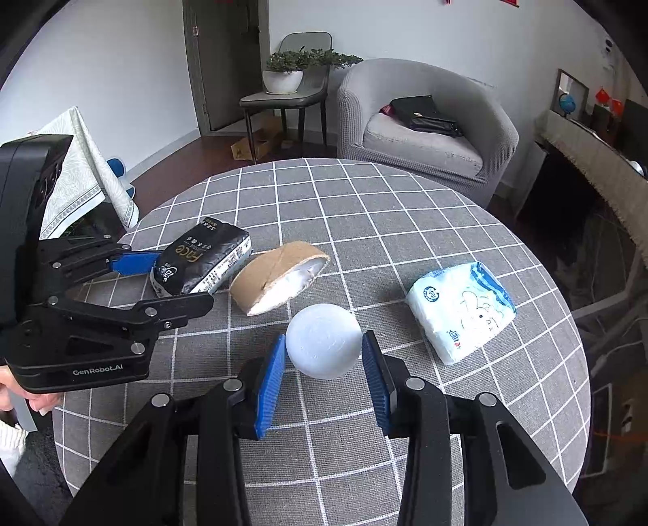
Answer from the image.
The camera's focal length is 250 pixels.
What's the distance from my viewpoint to the point at (501, 373)? A rough figure will do. Spell it out. Answer: one hundred twenty-four millimetres
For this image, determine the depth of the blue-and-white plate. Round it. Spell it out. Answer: no blue-and-white plate in view
In this picture, how far from the camera is the point at (441, 352)? A rough figure will do. Spell it out. Answer: one hundred twenty-eight millimetres
Locate a white ball with one point. Answer: (324, 346)
